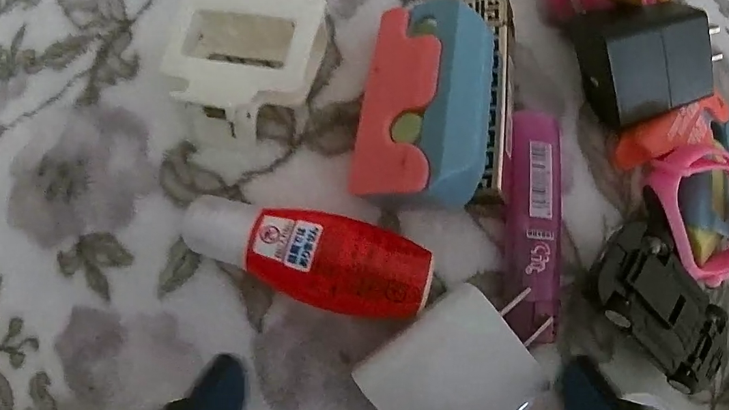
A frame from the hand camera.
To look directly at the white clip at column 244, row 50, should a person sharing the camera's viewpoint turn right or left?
left

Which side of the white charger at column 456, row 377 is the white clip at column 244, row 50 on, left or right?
left

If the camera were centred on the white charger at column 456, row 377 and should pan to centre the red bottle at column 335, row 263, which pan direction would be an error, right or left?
right

